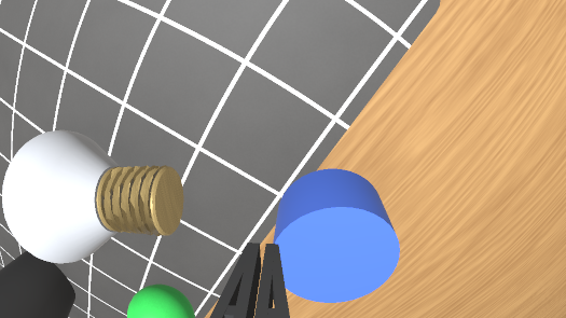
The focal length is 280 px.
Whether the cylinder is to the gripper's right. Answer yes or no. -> yes
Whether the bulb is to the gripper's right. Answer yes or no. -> no
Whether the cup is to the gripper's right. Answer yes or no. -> no
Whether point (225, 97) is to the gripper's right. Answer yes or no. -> no
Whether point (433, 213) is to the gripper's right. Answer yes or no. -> yes
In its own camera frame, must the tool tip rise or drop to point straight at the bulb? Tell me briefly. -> To point right at the bulb, the image-frame shift for the gripper is up.
